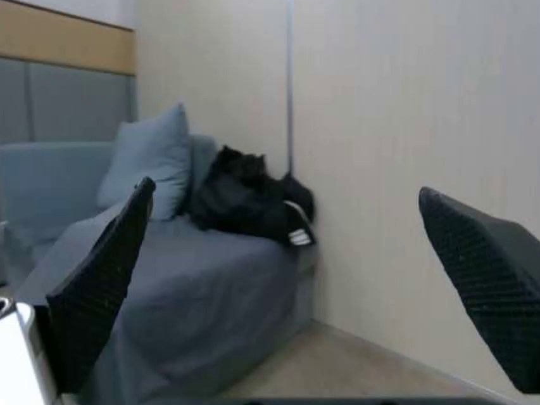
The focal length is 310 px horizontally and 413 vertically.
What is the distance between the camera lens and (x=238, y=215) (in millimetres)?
1038

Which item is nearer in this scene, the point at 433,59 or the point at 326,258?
the point at 433,59

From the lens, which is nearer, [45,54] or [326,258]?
[326,258]

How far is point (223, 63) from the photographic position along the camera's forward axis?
1.42 meters

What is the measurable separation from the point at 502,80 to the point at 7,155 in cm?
192.4

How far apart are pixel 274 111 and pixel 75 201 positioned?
3.691 feet

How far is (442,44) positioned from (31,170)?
69.49 inches

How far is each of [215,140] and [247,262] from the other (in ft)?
2.45

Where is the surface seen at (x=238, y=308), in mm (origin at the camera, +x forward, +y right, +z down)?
(830, -83, 212)

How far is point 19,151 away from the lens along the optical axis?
1.47 metres

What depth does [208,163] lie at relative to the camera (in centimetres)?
146.6

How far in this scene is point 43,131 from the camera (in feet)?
5.30

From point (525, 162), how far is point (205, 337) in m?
0.83

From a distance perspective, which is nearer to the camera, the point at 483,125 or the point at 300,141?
the point at 483,125

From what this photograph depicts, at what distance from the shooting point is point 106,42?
179.2 centimetres

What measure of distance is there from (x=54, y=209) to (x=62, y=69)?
57.0cm

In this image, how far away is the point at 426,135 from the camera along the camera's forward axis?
2.929 feet

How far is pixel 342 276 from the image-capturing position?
1.10 m

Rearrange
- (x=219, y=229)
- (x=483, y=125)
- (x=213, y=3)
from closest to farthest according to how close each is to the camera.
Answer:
(x=483, y=125) < (x=219, y=229) < (x=213, y=3)

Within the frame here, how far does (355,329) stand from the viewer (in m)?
1.09

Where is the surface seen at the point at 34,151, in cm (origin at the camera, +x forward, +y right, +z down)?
(150.6, -115.2, -18.6)

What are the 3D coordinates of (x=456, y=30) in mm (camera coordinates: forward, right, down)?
(826, 491, -340)

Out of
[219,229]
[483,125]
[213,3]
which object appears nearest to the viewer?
[483,125]
